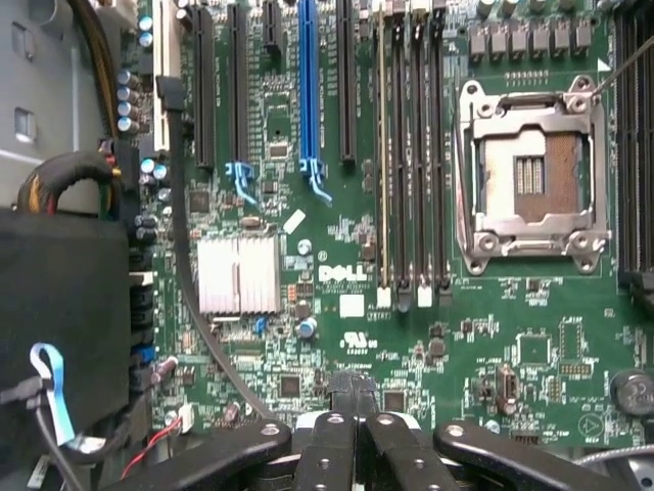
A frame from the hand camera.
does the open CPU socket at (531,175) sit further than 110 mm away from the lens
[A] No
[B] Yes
B
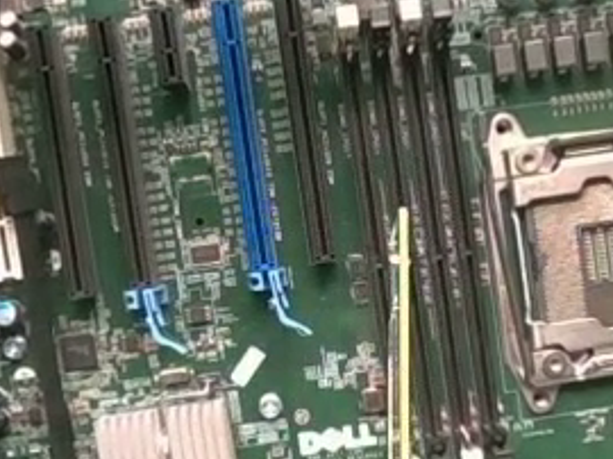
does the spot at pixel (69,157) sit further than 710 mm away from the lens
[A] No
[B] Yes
A
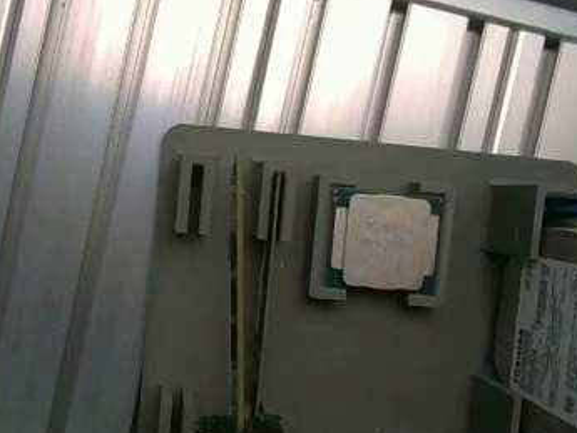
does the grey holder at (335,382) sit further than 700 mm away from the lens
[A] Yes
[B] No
B
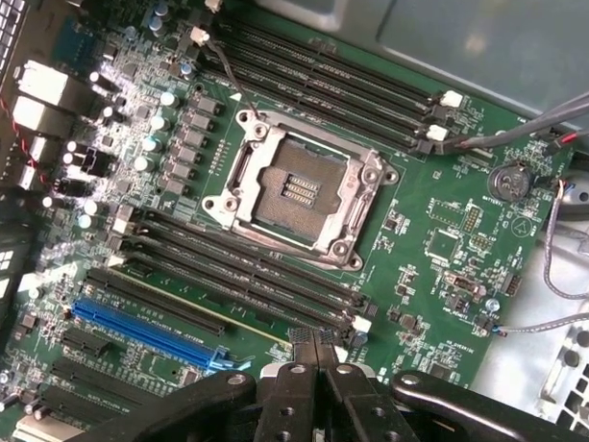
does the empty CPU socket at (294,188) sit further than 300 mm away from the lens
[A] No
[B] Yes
A
